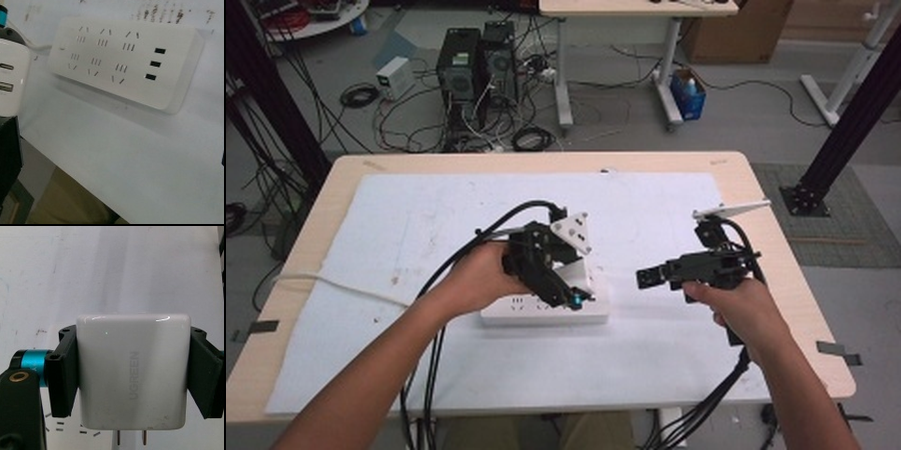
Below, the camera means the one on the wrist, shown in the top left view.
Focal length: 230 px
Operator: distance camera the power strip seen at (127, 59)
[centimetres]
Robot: 25.7
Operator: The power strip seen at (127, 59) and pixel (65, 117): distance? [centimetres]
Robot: 14.3
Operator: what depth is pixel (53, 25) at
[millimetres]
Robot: 401
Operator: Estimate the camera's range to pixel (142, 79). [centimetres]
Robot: 24.2
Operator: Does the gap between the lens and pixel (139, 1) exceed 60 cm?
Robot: No
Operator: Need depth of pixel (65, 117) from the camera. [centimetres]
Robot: 34.7
